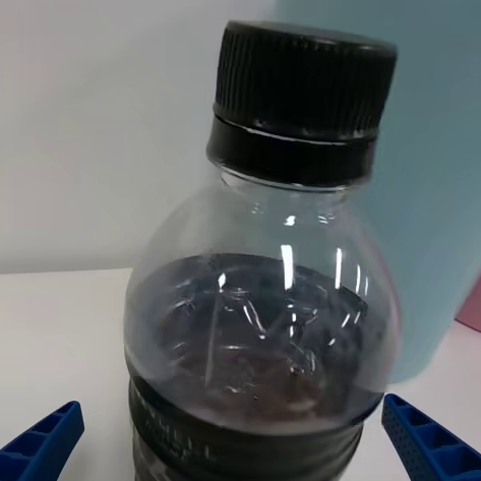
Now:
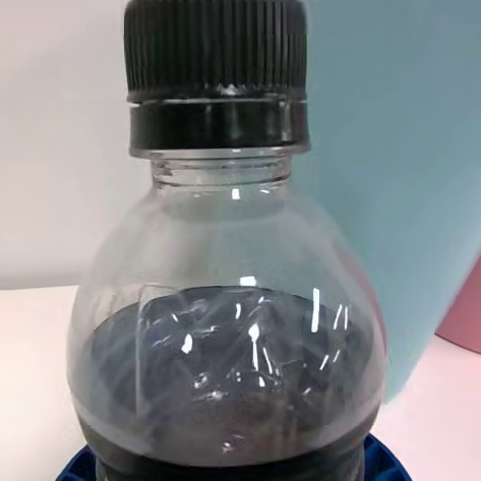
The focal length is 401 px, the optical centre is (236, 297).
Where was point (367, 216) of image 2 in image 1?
[397, 197]
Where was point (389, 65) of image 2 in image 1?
[421, 58]
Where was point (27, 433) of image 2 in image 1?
[81, 393]
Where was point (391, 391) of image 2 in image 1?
[414, 369]
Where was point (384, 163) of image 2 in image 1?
[414, 147]
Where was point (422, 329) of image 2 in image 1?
[446, 309]
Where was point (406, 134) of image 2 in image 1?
[435, 121]
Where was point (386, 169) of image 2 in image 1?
[416, 153]
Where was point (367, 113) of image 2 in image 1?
[400, 102]
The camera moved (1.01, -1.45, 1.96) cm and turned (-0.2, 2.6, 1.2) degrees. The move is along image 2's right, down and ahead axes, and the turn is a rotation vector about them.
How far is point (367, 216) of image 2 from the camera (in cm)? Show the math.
Match in image 1: (397, 197)
Lens distortion: small
Without the rotation = (397, 197) rotated by (0.2, -2.6, -1.2) degrees = (374, 194)
Shift in y = 194 - 216 = -22 px
Pixels from centre = 194 - 297 = -103 px
Depth = (focal length * move down - pixels from centre * move ahead) / shift = (401 * (-1.45) - (-103) * 1.96) / (-22) = (-581.45 - (-201.88)) / (-22) = -379.57 / (-22) = 17.3 cm
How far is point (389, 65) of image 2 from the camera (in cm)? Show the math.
Match in image 1: (421, 58)
Lens distortion: small
Without the rotation = (421, 58) rotated by (0.2, -2.6, -1.2) degrees = (395, 57)
Shift in y = 57 - 65 = -8 px, too small to triangulate
Estimated depth ≈ 13.6 cm
